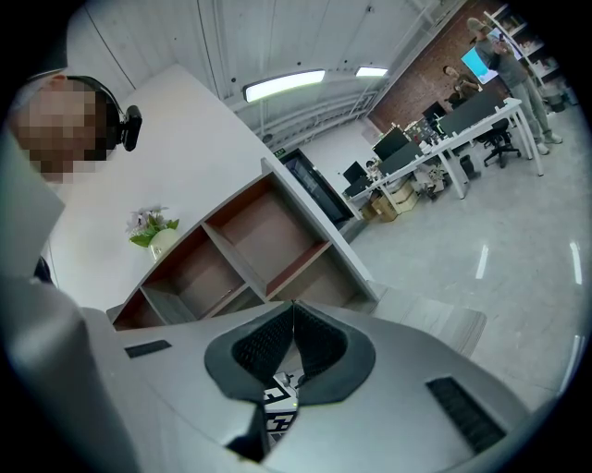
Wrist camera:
- From where the camera is, is the spot at [413, 190] the more distant one compared to the spot at [199, 152]?
Options: Yes | No
- Yes
- Between the spot at [326, 207] and the spot at [319, 119], how far is it?
Options: 1.09 meters | 2.40 meters
- 2.40 meters
- closer one? the spot at [378, 272] / the spot at [326, 207]
Options: the spot at [326, 207] | the spot at [378, 272]
- the spot at [378, 272]
- Depth estimate for the spot at [194, 232], please.
Options: 0.05 meters | 0.35 meters | 0.18 meters | 0.10 meters
- 0.35 meters
